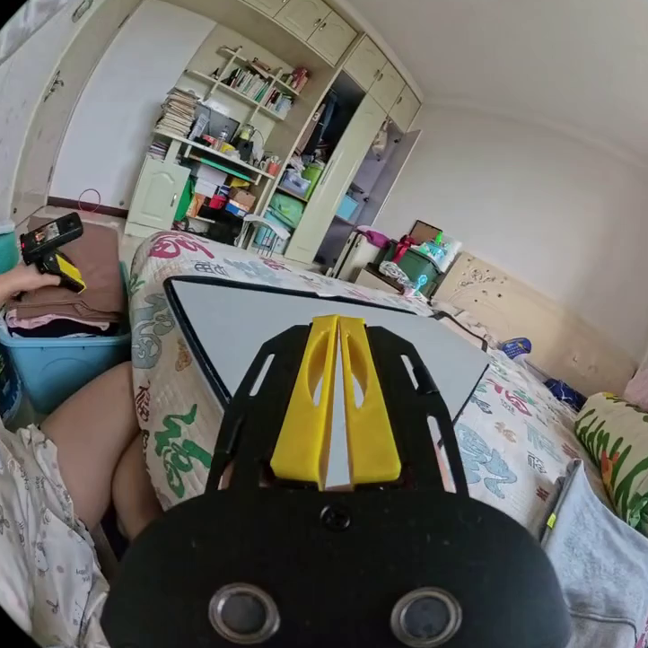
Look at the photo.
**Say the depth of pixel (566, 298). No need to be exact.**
Looks like 243 cm.

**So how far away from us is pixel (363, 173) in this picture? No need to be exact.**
Estimated at 453 cm.

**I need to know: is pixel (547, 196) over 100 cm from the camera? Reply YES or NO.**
YES.

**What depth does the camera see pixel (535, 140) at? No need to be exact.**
253 cm, roughly.

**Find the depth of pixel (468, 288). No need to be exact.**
Looks like 336 cm.

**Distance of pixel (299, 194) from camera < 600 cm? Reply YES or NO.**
YES.

